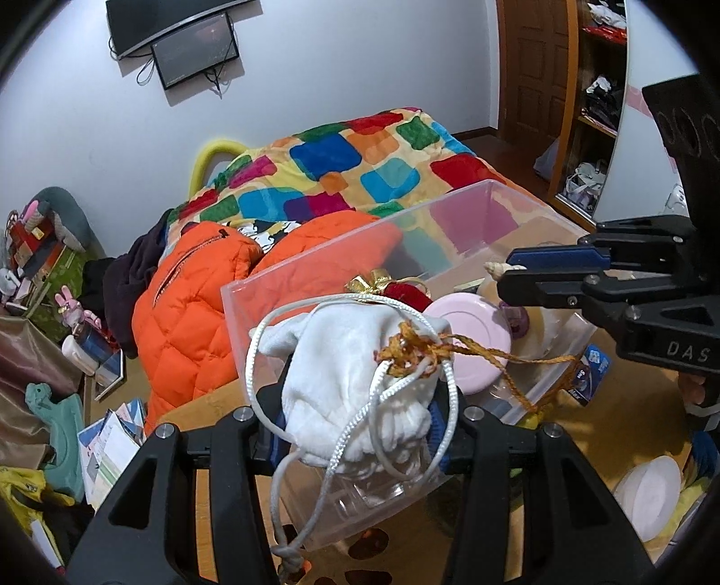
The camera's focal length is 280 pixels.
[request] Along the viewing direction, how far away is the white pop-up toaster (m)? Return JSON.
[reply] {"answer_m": null}
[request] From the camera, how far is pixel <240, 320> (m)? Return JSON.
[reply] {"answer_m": 0.162}
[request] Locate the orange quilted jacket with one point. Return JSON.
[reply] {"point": [189, 306]}
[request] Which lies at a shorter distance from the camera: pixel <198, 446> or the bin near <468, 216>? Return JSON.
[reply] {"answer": "pixel <198, 446>"}
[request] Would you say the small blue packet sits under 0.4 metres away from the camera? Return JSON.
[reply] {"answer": true}
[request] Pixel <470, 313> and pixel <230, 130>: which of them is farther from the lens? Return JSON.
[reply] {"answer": "pixel <230, 130>"}
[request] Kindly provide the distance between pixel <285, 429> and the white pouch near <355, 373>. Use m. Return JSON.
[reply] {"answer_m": 0.028}
